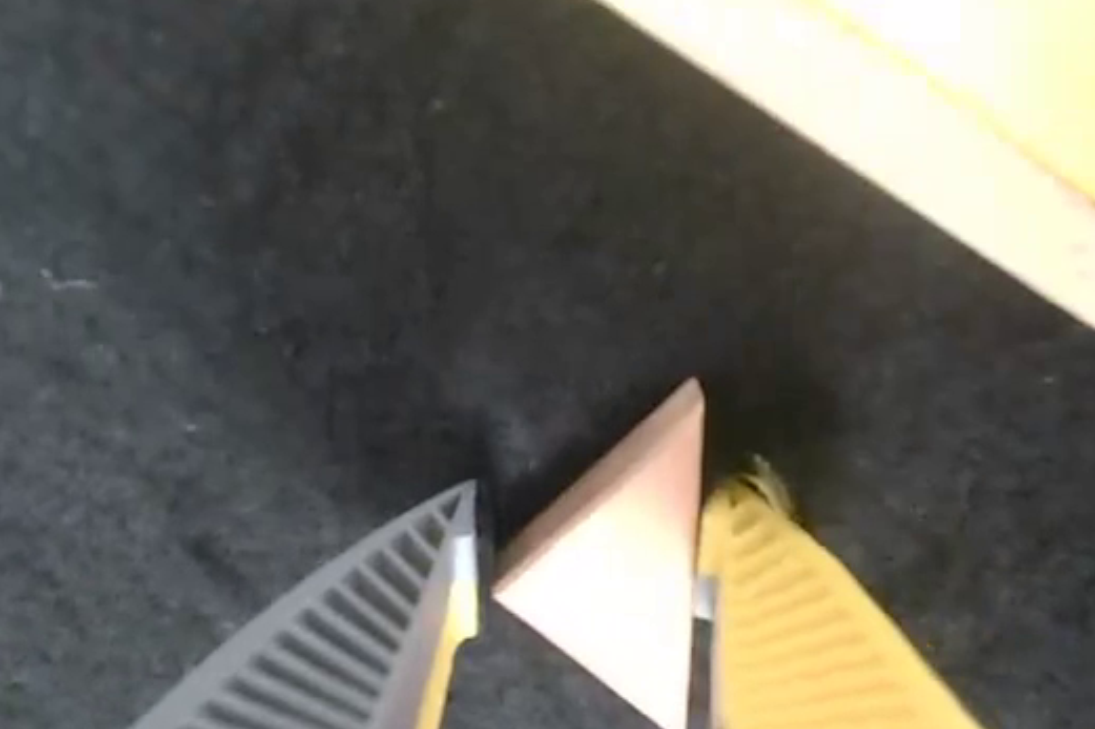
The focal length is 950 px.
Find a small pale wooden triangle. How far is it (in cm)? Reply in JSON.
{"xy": [610, 599], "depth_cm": 11.5}
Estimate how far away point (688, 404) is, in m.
0.108
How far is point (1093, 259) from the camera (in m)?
0.102
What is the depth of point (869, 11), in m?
0.090
